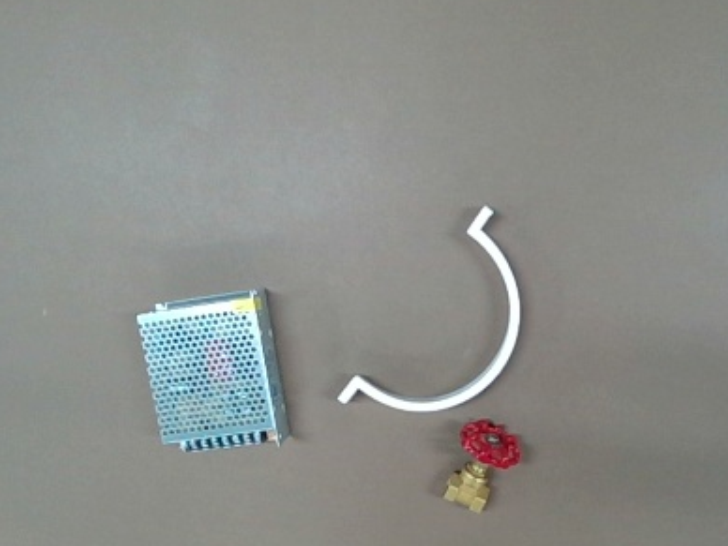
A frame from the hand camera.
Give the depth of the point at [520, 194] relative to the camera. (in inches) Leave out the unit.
23.2

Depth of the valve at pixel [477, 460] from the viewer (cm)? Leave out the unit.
59.6

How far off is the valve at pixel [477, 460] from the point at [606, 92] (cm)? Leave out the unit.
31.6

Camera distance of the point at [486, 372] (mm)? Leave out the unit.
583

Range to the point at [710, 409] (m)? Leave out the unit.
0.574

